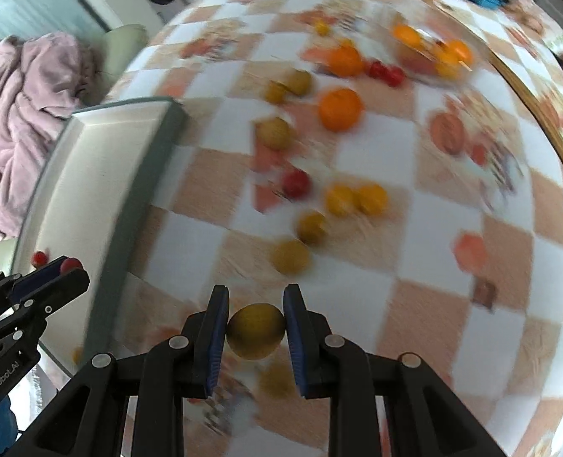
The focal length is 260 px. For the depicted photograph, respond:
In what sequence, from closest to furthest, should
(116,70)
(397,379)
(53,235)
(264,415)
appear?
(397,379)
(264,415)
(53,235)
(116,70)

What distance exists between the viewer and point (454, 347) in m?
0.136

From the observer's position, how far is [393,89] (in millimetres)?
206

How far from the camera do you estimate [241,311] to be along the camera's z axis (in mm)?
111

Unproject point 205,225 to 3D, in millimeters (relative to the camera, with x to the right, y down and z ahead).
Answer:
(-61, -3, 202)

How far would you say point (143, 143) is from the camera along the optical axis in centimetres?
24.3

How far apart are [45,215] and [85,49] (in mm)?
695

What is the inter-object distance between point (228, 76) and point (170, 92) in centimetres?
8.0

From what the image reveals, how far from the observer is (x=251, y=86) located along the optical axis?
242mm

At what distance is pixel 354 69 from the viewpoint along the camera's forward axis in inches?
8.06

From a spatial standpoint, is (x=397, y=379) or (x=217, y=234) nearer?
(x=397, y=379)

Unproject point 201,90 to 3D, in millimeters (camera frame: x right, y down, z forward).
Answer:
(-89, -160, 258)

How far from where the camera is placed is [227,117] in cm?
23.4

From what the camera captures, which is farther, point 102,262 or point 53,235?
point 53,235

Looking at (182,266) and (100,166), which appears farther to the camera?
(100,166)

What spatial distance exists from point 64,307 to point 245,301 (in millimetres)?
222

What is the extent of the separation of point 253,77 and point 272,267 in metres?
0.204

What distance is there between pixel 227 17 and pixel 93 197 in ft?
1.136

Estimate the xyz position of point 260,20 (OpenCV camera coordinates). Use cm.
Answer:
(-2.1, -30.6, 28.9)

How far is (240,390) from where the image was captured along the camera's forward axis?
0.516 ft

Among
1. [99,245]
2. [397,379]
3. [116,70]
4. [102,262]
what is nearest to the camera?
[397,379]

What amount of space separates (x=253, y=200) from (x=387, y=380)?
162 mm

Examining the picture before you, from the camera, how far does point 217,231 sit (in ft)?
0.651
